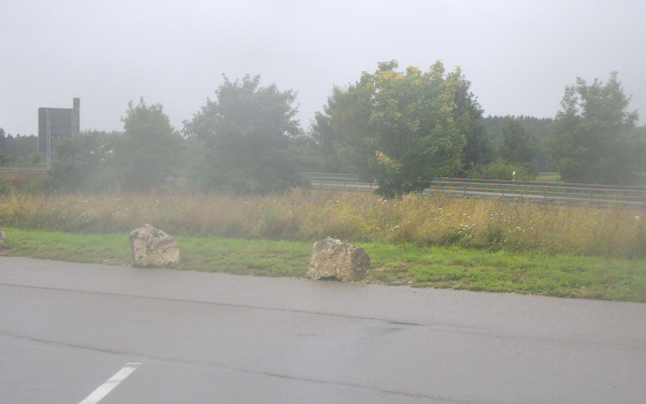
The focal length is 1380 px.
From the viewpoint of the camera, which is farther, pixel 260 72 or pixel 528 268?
pixel 260 72

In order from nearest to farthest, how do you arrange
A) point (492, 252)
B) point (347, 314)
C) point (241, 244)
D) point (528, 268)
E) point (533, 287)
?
point (347, 314) < point (533, 287) < point (528, 268) < point (492, 252) < point (241, 244)

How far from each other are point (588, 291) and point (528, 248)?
3.98 meters

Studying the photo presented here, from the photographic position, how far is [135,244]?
84.7ft

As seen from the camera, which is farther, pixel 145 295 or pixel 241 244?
pixel 241 244

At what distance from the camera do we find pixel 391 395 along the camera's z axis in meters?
10.4

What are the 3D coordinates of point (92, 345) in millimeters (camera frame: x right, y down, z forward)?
(-2257, 1394, 13480)

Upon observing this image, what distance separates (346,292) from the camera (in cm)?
1818

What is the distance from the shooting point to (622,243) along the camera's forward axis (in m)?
20.0

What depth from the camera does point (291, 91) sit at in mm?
76666

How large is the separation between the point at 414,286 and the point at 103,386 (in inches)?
333

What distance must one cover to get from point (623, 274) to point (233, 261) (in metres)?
7.12

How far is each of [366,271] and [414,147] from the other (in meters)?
36.8

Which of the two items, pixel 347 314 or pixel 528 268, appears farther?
pixel 528 268

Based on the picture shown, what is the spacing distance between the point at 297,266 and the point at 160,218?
23.3ft

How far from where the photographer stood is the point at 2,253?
26649 millimetres

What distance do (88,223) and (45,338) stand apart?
15.7 m

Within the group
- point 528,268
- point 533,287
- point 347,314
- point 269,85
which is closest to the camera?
point 347,314

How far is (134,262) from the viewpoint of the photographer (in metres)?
23.7

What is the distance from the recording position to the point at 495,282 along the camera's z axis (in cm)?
1855

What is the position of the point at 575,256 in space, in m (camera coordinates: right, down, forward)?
(3.70, 0.79, 20.16)

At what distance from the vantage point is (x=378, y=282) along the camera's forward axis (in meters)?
19.5

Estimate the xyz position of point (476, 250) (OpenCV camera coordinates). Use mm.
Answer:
(2417, 760, 21623)
